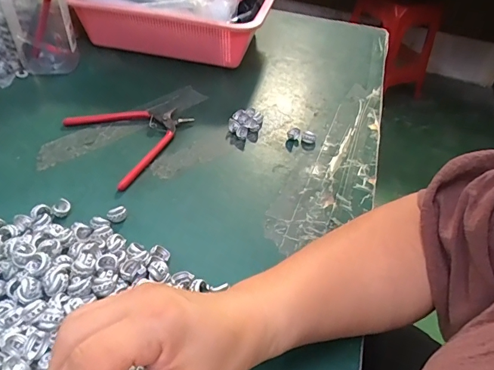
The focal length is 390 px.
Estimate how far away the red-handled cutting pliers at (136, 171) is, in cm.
46.2
